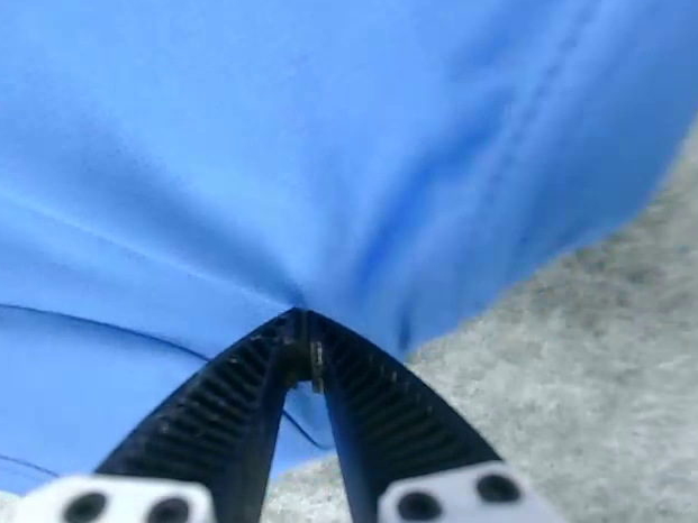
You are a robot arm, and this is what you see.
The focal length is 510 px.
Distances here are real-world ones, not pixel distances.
Distance between the spot at column 606, row 322 and the spot at column 636, row 104 please about 5.0 centimetres
distance from camera to the spot at column 491, row 514? about 7.3 centimetres
More than 14 centimetres between the camera and the spot at column 636, row 104? no
dist the spot at column 491, row 514 to the spot at column 551, row 388? about 6.7 centimetres
So which is further, the spot at column 606, row 322 or the spot at column 610, row 443? the spot at column 610, row 443
What's the z-distance of the spot at column 551, row 388 from the camera? about 13.2 centimetres
From the camera's point of view, is the spot at column 244, row 401 or the spot at column 418, row 350 farther away? the spot at column 418, row 350
